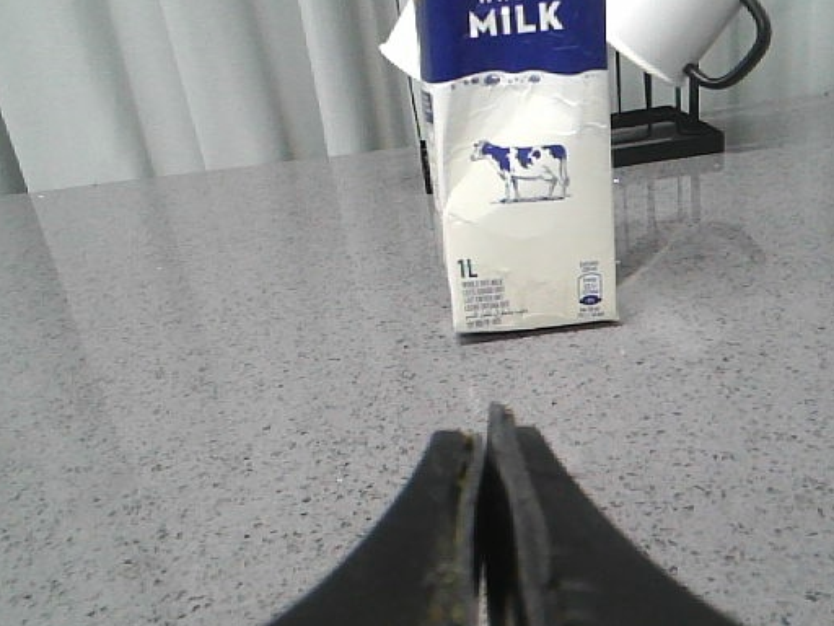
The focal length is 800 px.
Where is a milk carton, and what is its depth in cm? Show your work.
Location: (518, 137)
Endpoints: (429, 137), (608, 131)
Apparent size = sqrt((608 - 429)**2 + (137 - 131)**2) = 179 px
True size ~ 7.2 cm
Distance = focal length * true size / apparent size = 800 * 7.2 / 179 = 32.2 cm
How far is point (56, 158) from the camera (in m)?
0.75
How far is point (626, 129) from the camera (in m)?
0.70
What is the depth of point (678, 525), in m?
0.23
